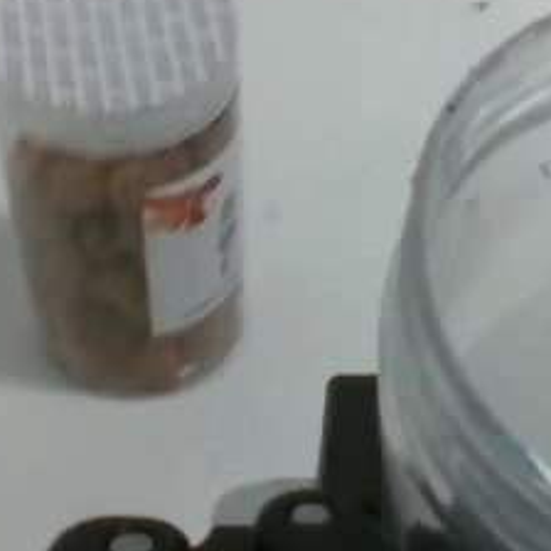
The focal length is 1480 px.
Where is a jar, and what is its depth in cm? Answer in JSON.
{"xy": [107, 38], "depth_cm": 36.3}
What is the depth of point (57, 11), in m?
0.368
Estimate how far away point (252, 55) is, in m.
0.535
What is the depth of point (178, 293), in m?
0.404
